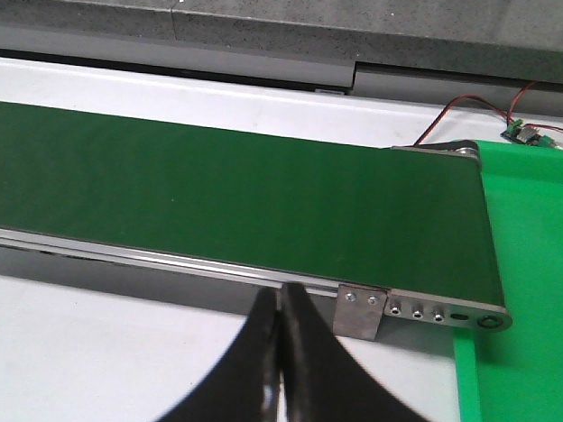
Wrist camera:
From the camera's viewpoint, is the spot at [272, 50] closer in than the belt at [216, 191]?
no
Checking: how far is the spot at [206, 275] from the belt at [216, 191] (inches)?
2.9 inches
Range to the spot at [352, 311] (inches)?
12.9 inches
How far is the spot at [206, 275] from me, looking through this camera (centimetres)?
32.4 centimetres
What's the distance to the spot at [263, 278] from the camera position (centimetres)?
31.8 centimetres
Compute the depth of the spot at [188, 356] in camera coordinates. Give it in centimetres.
34.3 centimetres
